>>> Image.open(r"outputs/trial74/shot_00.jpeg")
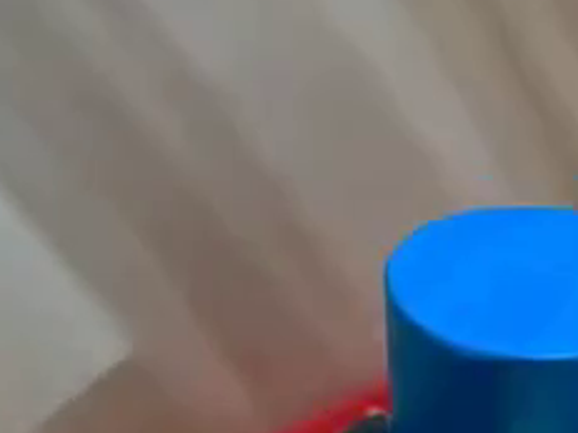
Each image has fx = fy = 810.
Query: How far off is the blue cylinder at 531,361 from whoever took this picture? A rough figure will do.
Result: 3 in
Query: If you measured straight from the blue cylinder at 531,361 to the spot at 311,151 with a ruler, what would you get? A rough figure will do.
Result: 6 in
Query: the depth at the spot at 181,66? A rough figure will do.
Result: 8 in
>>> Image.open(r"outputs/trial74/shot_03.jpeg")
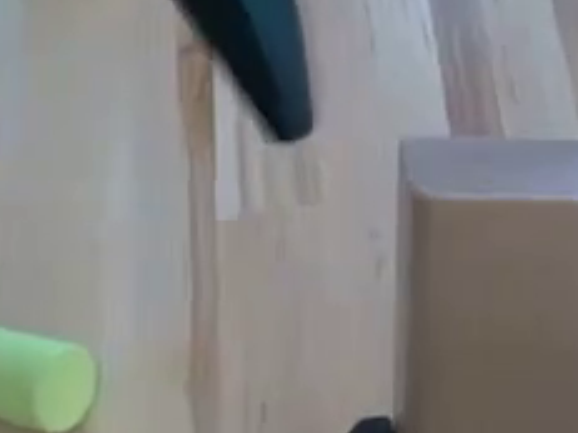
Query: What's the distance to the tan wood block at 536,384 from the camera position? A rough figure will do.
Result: 3 in
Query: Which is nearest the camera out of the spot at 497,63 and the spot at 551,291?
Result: The spot at 551,291
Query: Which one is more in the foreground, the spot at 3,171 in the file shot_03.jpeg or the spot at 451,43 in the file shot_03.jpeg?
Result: The spot at 451,43 in the file shot_03.jpeg
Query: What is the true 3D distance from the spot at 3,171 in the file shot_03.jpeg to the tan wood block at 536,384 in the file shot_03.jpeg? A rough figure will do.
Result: 12 in
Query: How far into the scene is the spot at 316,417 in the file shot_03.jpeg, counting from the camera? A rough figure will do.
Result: 10 in
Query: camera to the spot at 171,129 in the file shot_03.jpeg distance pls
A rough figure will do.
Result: 13 in
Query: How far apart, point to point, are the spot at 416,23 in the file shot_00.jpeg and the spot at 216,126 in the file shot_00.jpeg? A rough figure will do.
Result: 2 in
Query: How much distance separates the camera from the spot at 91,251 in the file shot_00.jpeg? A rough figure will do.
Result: 8 in
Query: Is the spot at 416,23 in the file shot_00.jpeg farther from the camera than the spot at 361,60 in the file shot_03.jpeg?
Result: No
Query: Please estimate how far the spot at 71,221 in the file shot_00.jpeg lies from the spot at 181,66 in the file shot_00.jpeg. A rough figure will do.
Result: 2 in
